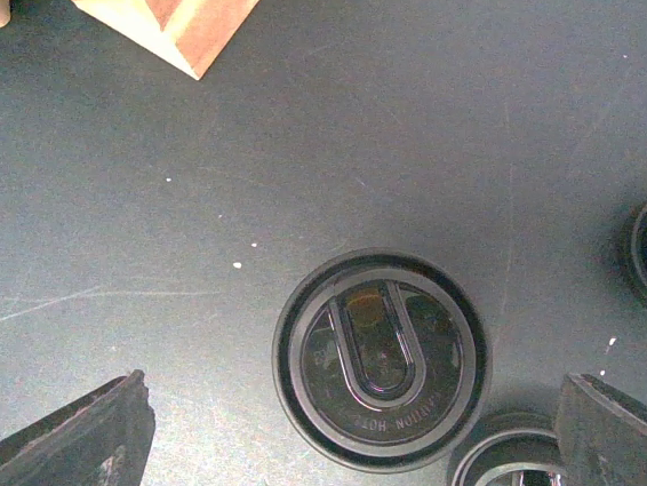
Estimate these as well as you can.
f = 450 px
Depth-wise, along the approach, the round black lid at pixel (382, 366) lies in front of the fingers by 6.3 cm.
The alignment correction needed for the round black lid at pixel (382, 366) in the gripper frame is 1.2 cm to the right and 4.7 cm down.
